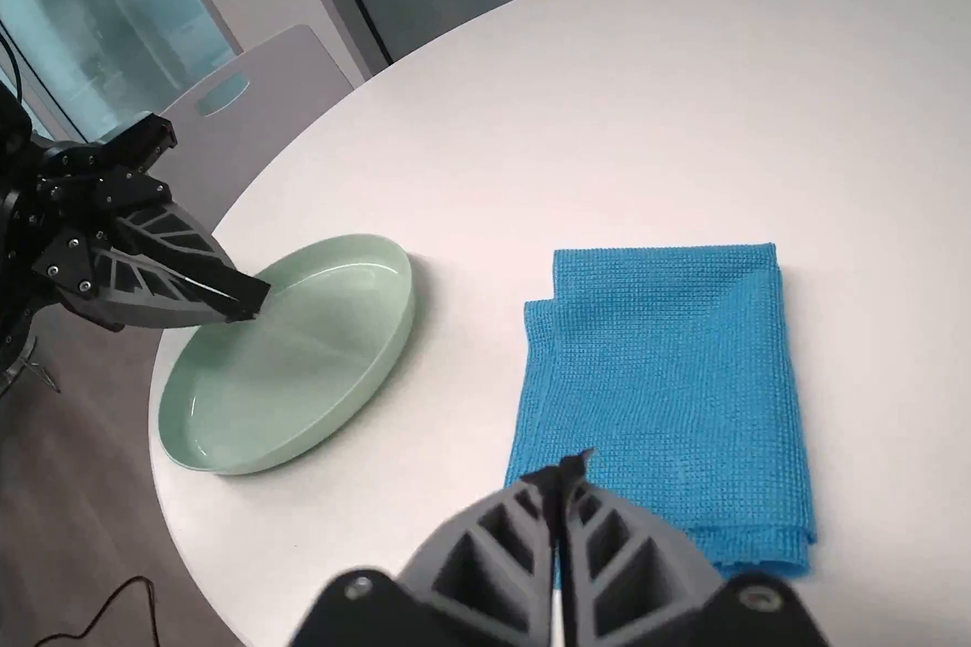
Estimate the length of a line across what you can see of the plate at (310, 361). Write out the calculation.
Real size ~ 19.0 cm
Edge pixels: (177, 463), (406, 254)
Size in the image = sqrt((406 - 177)**2 + (463 - 254)**2) = 310 px
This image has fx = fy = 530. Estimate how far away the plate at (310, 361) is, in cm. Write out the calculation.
Depth = focal length * real size / size in the image = 530 * 19.0 / 310 = 32.5 cm
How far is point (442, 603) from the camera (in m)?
0.08
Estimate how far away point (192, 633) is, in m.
1.08
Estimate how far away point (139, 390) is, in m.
1.82
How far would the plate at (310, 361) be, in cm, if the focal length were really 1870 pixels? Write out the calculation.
Depth = focal length * real size / size in the image = 1870 * 19.0 / 310 = 114.6 cm
